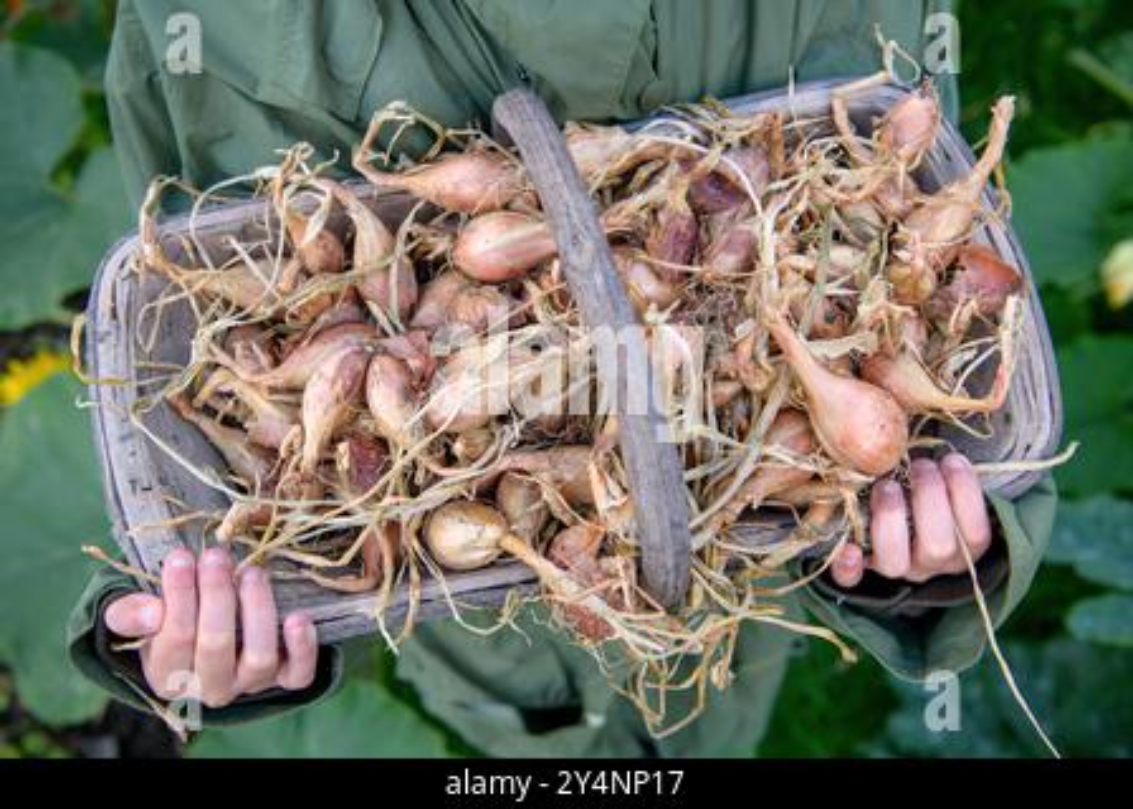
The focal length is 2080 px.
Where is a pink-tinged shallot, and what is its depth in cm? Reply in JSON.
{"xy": [459, 180], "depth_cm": 88.4}
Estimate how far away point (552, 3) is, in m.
0.86
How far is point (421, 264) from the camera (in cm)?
91.8
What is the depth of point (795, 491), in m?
0.89
